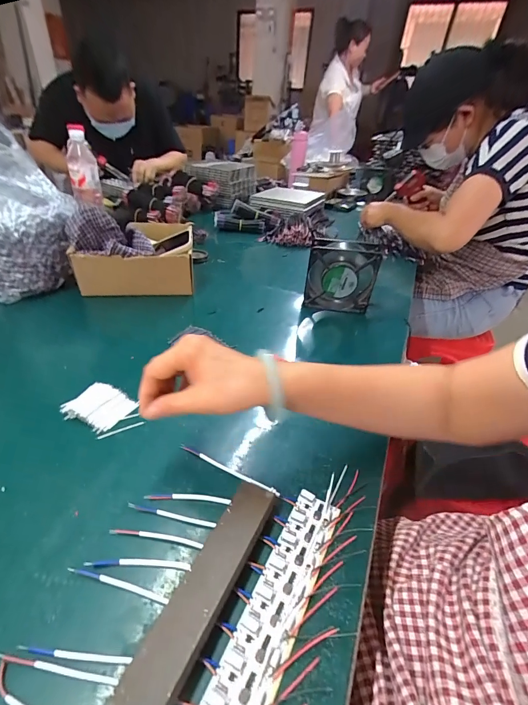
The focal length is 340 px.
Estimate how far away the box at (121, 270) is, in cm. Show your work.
Endpoints: (69, 261), (193, 260)
True size: about 24.6 cm
Apparent size = sqrt((193 - 69)^2 + (261 - 260)^2) = 124 px
Depth = focal length * true size / apparent size = 340 * 24.6 / 124 = 67.5 cm
